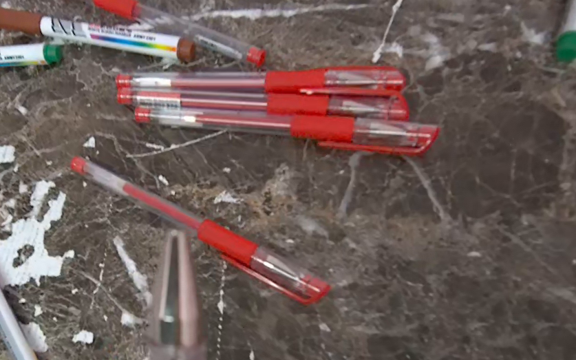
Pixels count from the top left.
1. What's the z-distance of the spot at pixel [521, 321] from the camera?
0.214 m
2. How much distance separates the camera from the spot at pixel [397, 231]?
0.230 m
3. Who is nearer to the camera, the spot at pixel [211, 143] or the spot at pixel [241, 320]?
the spot at pixel [241, 320]
